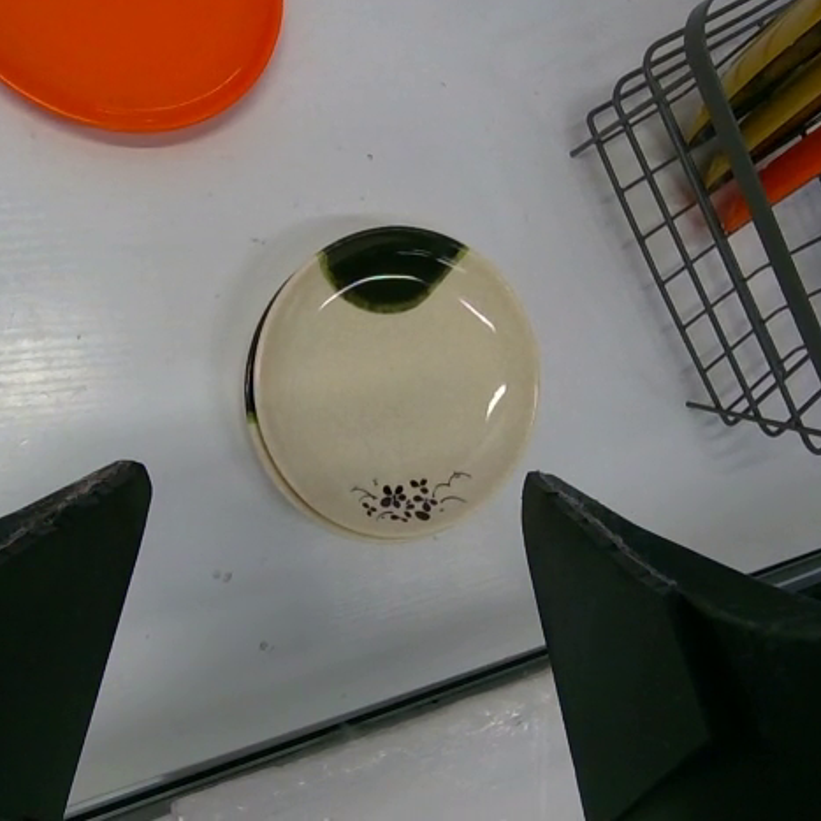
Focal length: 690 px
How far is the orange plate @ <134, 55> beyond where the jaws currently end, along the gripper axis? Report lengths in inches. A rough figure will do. 9 inches in the pointing direction.
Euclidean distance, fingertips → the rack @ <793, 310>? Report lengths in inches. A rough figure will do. Estimated at 11 inches.
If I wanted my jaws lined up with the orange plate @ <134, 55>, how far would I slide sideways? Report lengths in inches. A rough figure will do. About 4 inches to the left, I think.
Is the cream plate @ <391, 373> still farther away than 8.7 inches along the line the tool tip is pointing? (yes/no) no
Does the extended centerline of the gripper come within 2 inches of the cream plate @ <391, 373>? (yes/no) no
